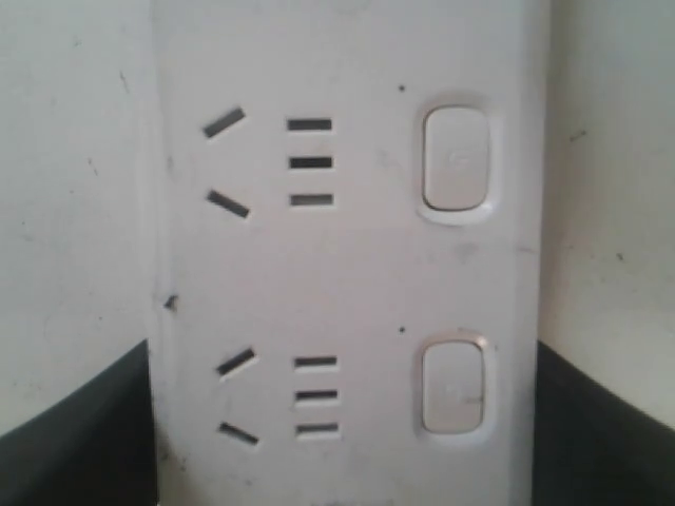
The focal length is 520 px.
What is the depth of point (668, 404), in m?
0.117
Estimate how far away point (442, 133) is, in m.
0.081
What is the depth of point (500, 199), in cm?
8.3
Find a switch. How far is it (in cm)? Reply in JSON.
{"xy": [456, 131], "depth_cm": 8.1}
